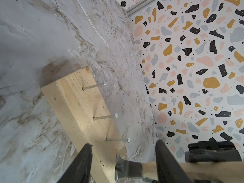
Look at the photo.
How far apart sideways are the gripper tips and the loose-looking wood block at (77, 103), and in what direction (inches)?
left: 2.6 in

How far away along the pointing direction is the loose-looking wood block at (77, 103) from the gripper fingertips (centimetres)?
approximately 8.7 cm

